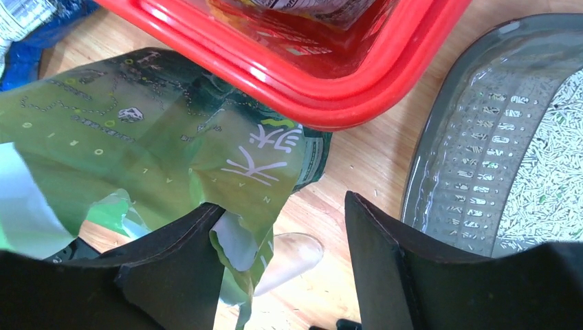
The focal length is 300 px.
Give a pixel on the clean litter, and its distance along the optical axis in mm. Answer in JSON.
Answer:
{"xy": [550, 179], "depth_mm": 273}

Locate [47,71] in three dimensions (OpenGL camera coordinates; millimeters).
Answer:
(-317, 120, -384)

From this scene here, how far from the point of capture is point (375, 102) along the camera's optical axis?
0.234 feet

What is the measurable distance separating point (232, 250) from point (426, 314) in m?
0.08

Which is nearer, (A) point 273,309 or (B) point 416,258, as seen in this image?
(B) point 416,258

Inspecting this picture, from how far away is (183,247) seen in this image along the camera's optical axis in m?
0.08

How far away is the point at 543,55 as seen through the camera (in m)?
0.19

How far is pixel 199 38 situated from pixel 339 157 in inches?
10.16

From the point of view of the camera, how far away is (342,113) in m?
0.07

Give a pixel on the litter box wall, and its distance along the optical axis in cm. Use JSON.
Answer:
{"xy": [474, 151], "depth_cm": 22.3}

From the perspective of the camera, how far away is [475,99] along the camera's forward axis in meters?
0.21

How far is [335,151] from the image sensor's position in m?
0.32

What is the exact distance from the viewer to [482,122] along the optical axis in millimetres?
217

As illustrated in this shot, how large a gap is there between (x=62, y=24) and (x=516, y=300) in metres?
0.44

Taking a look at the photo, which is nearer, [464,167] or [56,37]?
[464,167]

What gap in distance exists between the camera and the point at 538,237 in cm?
28.9

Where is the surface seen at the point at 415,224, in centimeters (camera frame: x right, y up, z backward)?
(10.7, -5.1, -24.7)

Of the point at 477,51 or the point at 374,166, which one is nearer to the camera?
the point at 477,51

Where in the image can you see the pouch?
[171,137]
